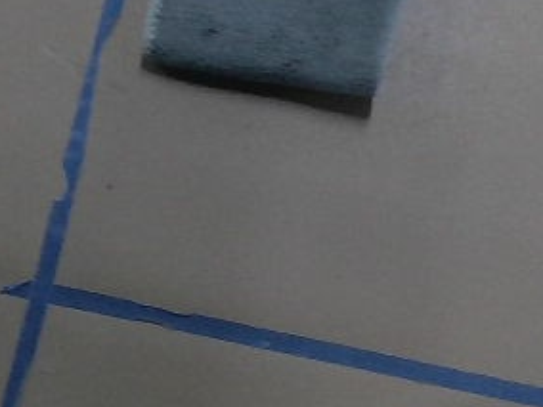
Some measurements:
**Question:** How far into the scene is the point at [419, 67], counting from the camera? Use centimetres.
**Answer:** Approximately 45.0 centimetres

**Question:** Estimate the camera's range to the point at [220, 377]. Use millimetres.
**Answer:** Approximately 426 millimetres

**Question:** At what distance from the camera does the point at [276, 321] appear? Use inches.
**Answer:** Approximately 16.9 inches

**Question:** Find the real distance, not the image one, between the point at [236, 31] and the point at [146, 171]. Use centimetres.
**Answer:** Approximately 8.1 centimetres

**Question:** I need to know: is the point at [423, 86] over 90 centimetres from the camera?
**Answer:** No

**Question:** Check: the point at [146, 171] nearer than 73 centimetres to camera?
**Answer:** Yes

